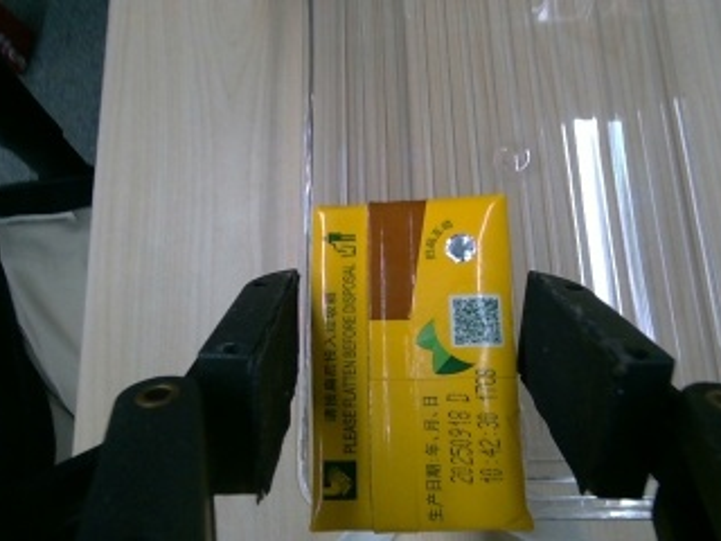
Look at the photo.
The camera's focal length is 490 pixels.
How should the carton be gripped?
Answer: Gently by its sides, without squeezing
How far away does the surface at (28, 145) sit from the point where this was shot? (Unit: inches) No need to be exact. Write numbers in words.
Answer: eighteen inches
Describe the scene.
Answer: A small yellow carton with printed text and a QR code sits between two black gripper fingers. Below it is a clear, ridged plastic tray on a light wood-grain table. Part of a grey floor and some dark and pale items show at the left edge.
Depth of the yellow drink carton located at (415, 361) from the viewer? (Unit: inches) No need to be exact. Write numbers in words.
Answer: four inches
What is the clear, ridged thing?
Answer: A transparent plastic tray
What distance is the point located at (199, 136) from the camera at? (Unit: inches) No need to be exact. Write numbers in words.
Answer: nine inches
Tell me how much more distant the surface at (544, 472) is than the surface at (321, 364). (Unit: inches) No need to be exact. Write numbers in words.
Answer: four inches
